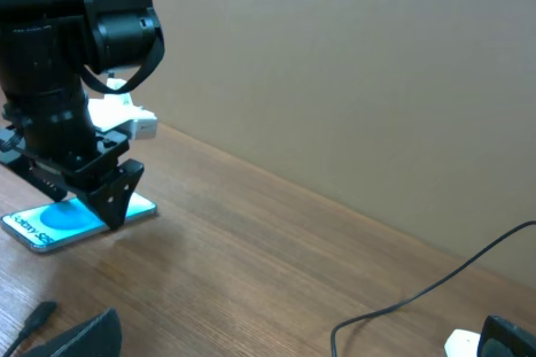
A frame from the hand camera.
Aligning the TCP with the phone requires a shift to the left.
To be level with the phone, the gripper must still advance 25.5cm.
